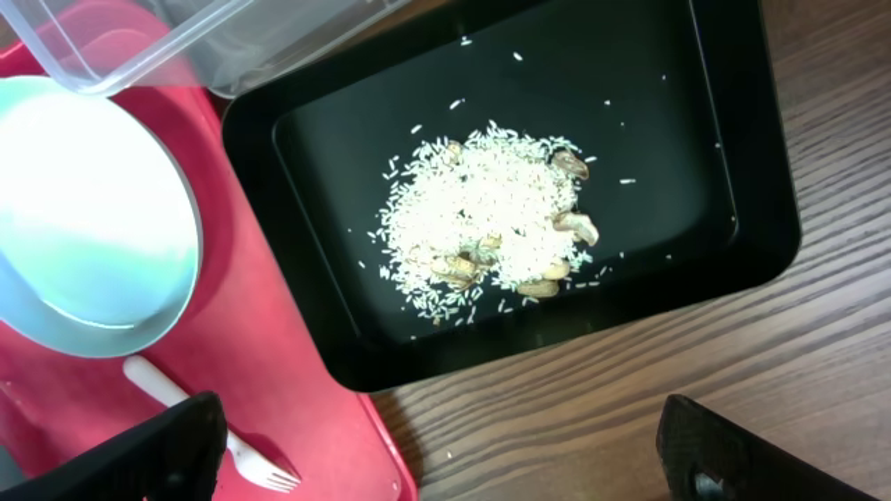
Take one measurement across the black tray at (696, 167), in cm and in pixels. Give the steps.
Physical span ≈ 27.1 cm
Edge pixels: (267, 238), (775, 97)
Span in the image = √((775 − 267)² + (238 − 97)²) = 527 px
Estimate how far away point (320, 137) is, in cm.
27.5
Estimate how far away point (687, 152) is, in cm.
25.5
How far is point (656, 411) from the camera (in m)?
0.303
